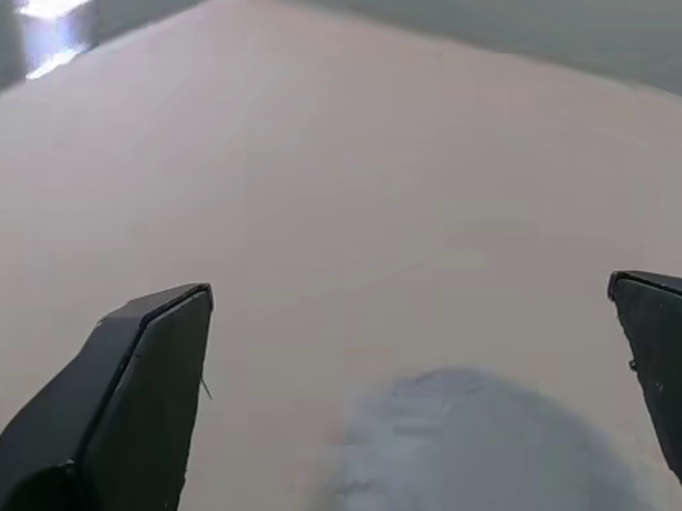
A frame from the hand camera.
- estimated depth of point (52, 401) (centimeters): 6.6
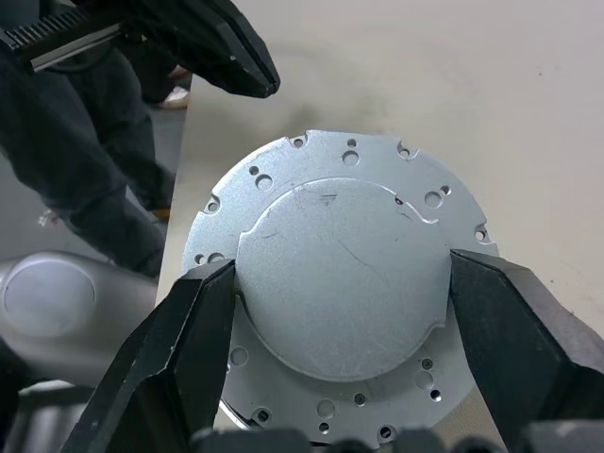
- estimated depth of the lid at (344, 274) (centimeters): 9.3
